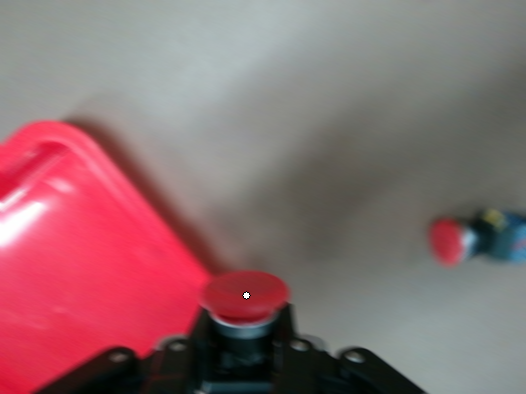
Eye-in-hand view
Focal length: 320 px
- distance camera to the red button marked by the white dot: 13.0 cm
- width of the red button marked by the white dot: 3.6 cm
